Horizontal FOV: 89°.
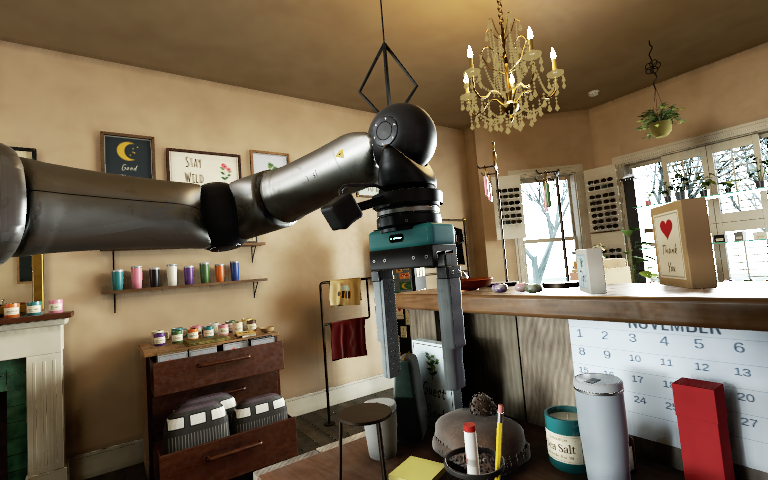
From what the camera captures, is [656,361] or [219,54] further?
[219,54]

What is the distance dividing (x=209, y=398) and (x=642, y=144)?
16.396 feet

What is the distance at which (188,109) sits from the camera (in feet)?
11.18

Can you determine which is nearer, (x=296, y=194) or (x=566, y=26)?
(x=296, y=194)

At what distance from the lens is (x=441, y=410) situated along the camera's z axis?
0.88m

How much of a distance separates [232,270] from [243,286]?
0.707 ft

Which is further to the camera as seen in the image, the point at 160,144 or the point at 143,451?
the point at 160,144

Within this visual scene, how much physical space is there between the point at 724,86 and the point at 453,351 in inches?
200.86

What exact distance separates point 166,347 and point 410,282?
1903mm

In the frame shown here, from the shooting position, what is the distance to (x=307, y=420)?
139.19 inches

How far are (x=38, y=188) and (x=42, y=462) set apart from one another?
3254 millimetres

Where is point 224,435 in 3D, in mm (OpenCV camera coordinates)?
(-1015, 1245, 2506)

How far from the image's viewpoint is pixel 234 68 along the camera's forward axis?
335.7 cm

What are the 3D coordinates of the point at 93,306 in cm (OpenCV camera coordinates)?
(-213.5, 48.9, 289.3)

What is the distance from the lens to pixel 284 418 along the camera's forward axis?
2735mm

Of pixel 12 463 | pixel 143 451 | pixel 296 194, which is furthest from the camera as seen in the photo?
pixel 143 451

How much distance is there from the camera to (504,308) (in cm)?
75.4

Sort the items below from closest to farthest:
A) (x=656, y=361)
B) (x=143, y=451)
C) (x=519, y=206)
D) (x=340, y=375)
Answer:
1. (x=656, y=361)
2. (x=143, y=451)
3. (x=340, y=375)
4. (x=519, y=206)

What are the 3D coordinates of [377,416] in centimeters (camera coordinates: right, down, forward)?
(-1.0, 28.0, 62.5)

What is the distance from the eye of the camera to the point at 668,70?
4.05 m

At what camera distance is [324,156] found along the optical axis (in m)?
0.41

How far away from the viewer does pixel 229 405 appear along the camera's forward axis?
2.67 meters

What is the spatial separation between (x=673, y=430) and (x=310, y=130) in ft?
12.81
